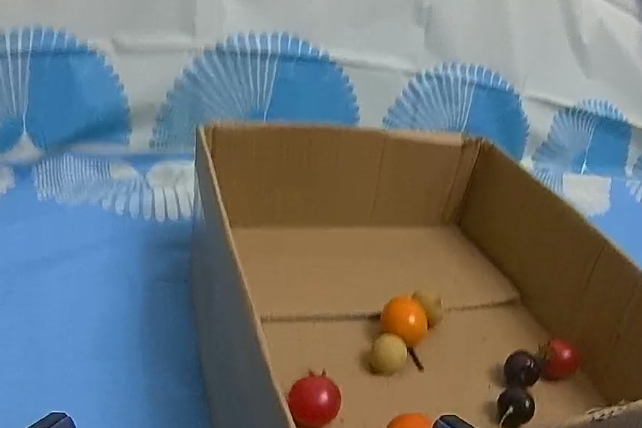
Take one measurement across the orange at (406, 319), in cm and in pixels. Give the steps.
Physical size ~ 3.7 cm
Edges: (384, 307), (427, 331)
Size in pixels = sqrt((427 - 384)**2 + (331 - 307)**2) = 49 px
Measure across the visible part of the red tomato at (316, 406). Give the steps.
Physical size ~ 3.2 cm
Edges: (299, 379), (328, 423)
Size in pixels = sqrt((328 - 299)**2 + (423 - 379)**2) = 53 px
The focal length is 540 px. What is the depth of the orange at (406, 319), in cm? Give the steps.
Distance = focal length * physical size / size in pixels = 540 * 3.7 / 49 = 40.8 cm
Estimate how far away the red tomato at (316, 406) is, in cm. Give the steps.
Distance = focal length * physical size / size in pixels = 540 * 3.2 / 53 = 32.6 cm
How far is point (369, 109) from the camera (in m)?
0.700
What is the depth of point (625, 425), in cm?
21.5
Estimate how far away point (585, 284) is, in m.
0.372
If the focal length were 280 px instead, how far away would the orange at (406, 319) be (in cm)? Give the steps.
Distance = focal length * physical size / size in pixels = 280 * 3.7 / 49 = 21.1 cm
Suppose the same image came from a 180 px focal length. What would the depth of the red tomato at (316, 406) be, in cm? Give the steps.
Distance = focal length * physical size / size in pixels = 180 * 3.2 / 53 = 10.9 cm
